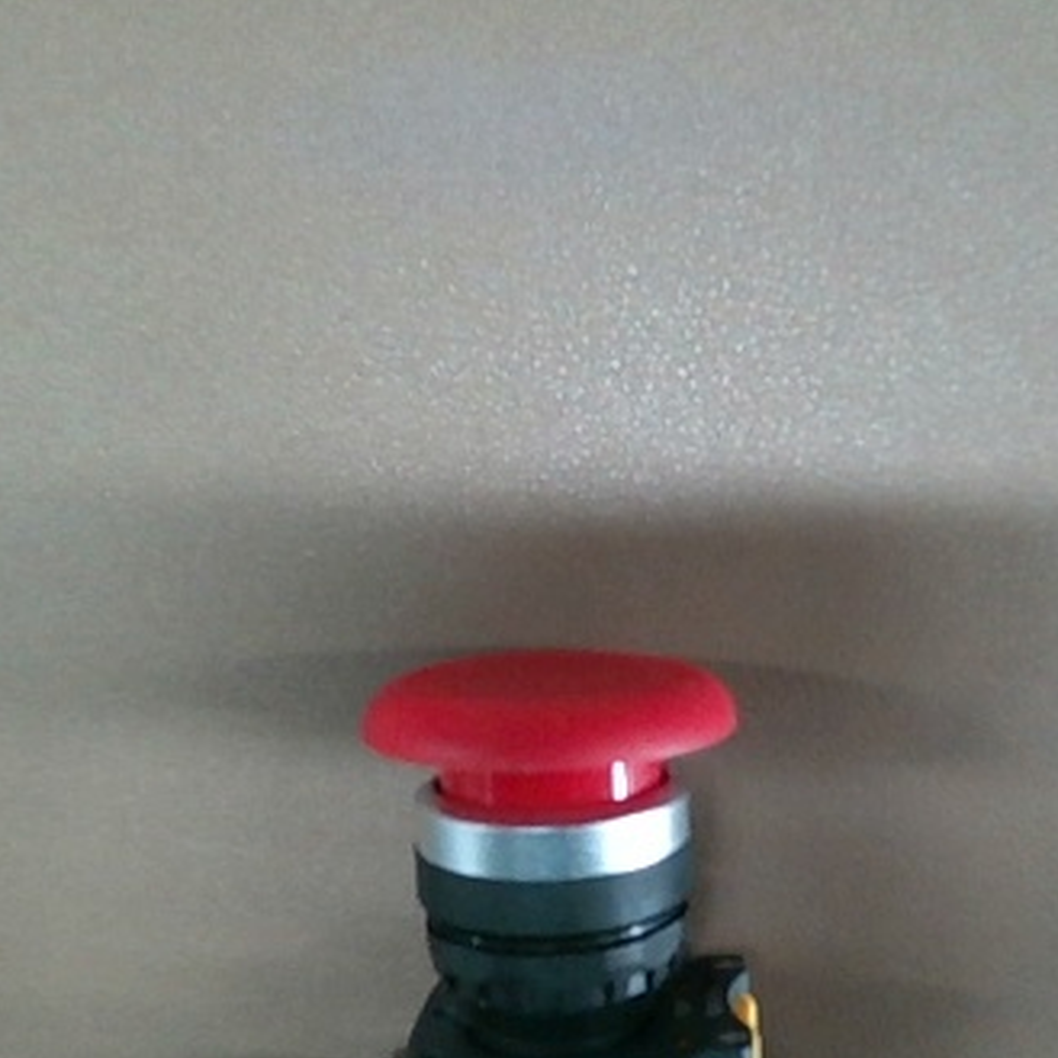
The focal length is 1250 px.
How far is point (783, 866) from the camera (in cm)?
15.2
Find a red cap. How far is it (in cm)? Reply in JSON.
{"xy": [554, 734], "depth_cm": 12.4}
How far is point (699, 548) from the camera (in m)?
0.147
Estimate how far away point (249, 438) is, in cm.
14.8
